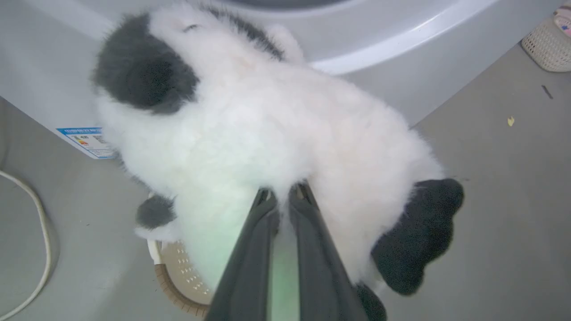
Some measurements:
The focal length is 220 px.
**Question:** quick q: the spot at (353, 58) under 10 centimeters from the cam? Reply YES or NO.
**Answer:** NO

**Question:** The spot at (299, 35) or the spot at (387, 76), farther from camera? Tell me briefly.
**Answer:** Probably the spot at (387, 76).

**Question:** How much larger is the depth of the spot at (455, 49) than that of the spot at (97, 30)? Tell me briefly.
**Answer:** The spot at (455, 49) sits 4.0 centimeters further back.

